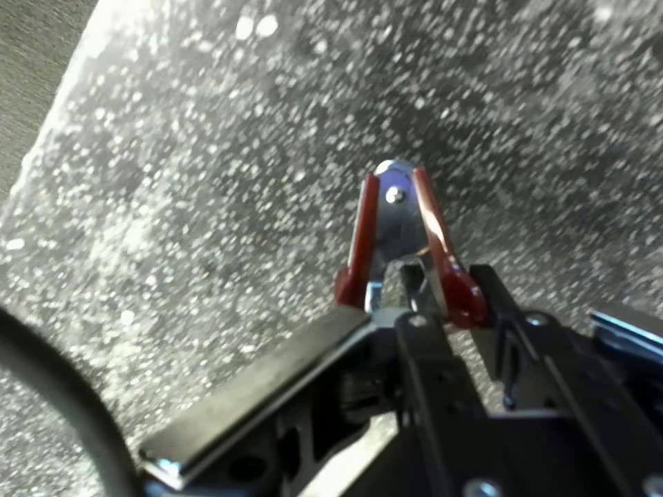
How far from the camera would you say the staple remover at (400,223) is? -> That's 169 millimeters.
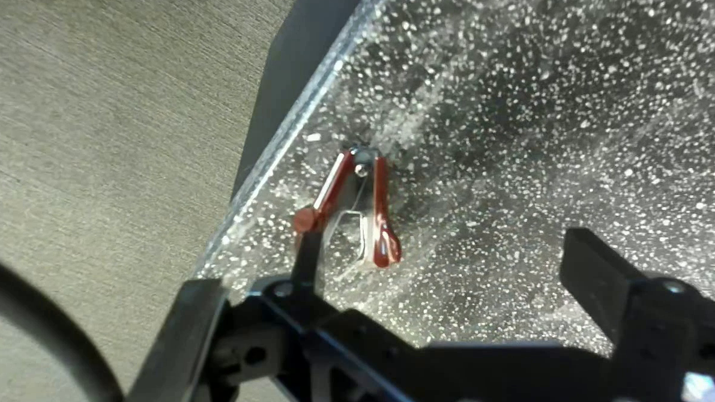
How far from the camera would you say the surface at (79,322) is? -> That's 1369 millimeters.
